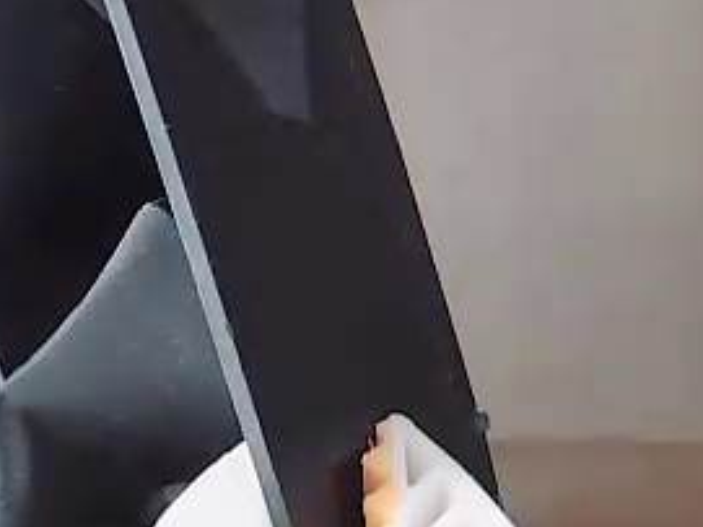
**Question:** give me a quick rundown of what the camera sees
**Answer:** A long, glossy black panel with a grey strip along its left edge runs diagonally through the middle of a blurry close-up. To its left is a dark area with a smooth grey curved shape, and to its right a plain beige-grey surface that turns brownish near the bottom. White shapes, likely gripper fingers, come in from the bottom, with a bit of orange next to the right one.

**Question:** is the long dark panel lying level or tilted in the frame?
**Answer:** tilted, leaning to the left at the top

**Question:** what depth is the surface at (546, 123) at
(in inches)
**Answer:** About 8 inches.

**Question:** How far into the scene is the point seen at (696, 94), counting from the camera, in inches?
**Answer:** About 8 inches.

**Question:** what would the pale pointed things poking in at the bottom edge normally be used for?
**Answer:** probably gripping objects, as gripper fingers

